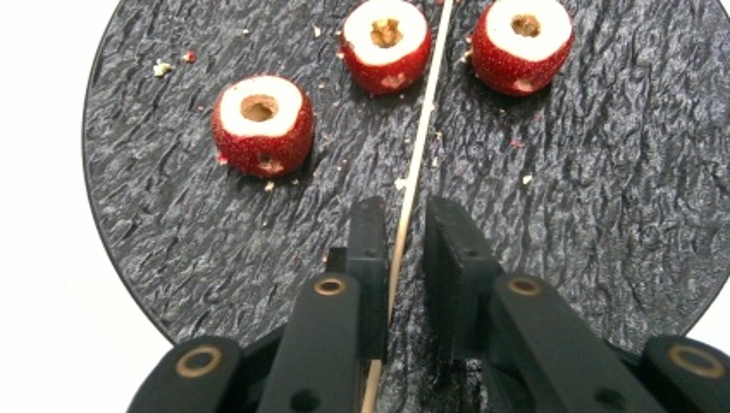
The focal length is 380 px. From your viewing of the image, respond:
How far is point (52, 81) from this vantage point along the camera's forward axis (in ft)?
0.490

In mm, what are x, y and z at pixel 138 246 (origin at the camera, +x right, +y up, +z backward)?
(-65, -12, -107)

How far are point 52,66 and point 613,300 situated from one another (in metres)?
0.218

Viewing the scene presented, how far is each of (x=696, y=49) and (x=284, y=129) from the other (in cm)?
13.4

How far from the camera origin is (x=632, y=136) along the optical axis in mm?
119

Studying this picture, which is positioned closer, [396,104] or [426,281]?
[426,281]

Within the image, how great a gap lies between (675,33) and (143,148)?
178mm

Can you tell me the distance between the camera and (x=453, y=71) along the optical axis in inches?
5.25

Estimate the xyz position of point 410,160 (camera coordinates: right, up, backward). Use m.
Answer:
(0.015, 0.015, -0.124)

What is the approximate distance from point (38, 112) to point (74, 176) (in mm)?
34

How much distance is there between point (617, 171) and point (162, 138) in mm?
146

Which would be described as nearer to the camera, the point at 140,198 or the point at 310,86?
the point at 140,198

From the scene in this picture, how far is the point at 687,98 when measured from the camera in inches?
4.62

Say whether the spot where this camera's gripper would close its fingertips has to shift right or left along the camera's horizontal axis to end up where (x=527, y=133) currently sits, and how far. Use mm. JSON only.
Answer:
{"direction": "right", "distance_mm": 45}

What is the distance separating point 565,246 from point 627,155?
3.7cm

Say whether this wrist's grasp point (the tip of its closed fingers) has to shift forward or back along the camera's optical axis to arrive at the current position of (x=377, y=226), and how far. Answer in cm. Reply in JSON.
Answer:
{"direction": "back", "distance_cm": 2.8}

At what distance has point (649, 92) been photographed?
0.121 m

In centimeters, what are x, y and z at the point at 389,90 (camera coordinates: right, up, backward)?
(0.8, 3.9, -12.5)

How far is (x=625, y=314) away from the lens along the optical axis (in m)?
0.099

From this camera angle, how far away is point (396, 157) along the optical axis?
0.125m

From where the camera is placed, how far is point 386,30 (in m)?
0.121

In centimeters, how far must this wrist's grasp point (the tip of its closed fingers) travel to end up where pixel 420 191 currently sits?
1.6

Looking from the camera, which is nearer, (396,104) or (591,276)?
(591,276)

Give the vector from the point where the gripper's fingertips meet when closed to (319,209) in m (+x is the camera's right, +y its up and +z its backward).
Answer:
(-0.024, 0.007, -0.005)

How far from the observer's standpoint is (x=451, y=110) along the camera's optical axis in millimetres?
129
